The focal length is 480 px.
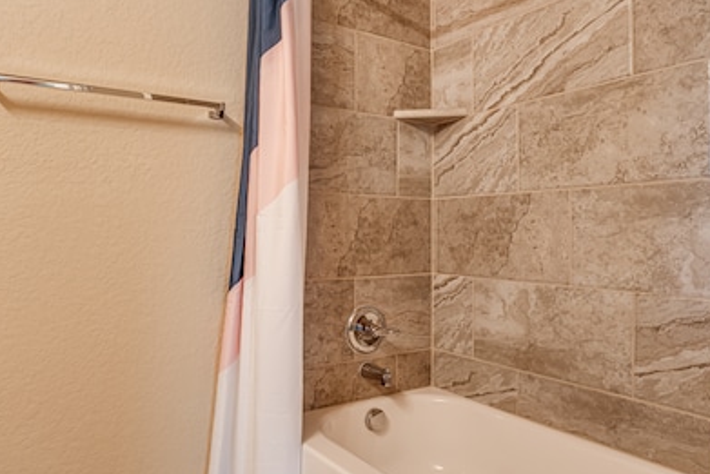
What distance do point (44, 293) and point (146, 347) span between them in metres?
0.31

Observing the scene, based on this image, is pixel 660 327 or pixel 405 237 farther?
pixel 405 237

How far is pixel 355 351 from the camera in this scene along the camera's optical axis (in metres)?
1.78

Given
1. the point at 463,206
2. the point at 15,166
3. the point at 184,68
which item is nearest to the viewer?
the point at 15,166

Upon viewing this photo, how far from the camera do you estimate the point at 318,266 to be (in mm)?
1692

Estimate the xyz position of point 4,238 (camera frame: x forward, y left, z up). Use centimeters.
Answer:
(124, 89, 0)

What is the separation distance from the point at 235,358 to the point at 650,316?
1169mm

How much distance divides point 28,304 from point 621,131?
5.45 ft

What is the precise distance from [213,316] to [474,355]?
94 cm

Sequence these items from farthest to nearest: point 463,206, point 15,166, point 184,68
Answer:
point 463,206 > point 184,68 > point 15,166

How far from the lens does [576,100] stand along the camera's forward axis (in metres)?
1.44

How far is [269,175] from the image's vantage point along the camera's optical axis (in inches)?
54.6

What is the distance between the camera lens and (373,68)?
180cm

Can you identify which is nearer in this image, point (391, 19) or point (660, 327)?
point (660, 327)

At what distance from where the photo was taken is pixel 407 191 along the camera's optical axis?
1.89 metres

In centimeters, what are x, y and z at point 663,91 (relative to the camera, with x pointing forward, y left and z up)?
(125, -80, 38)

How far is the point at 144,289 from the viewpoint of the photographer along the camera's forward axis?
1419mm

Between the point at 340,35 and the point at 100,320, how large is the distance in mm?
1219

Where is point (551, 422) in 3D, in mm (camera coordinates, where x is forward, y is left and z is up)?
(1544, -620, -584)

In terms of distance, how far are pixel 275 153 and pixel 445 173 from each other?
2.51ft

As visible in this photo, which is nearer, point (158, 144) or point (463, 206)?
point (158, 144)

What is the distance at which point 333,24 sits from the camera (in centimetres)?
172

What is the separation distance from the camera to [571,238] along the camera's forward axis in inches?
57.9
